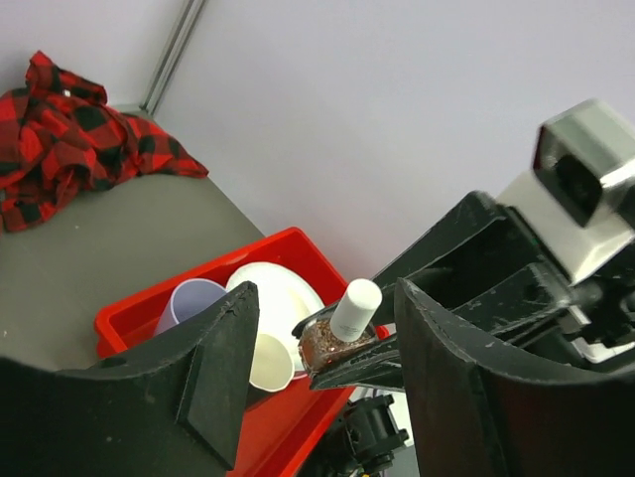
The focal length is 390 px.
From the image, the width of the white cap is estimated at 16 millimeters.
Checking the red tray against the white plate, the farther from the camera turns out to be the white plate.
